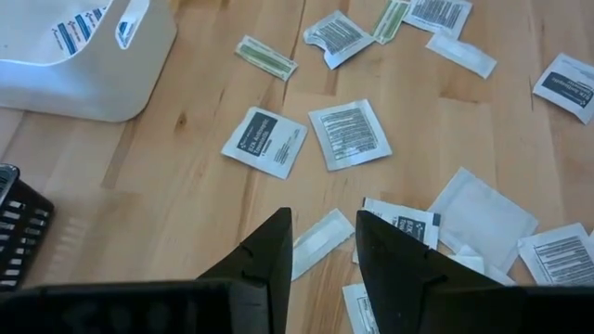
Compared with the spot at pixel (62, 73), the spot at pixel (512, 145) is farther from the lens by 0.05 meters.
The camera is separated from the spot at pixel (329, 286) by 0.20 meters.
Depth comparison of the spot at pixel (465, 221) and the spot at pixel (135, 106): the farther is the spot at pixel (135, 106).
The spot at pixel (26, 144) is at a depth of 0.25 meters.
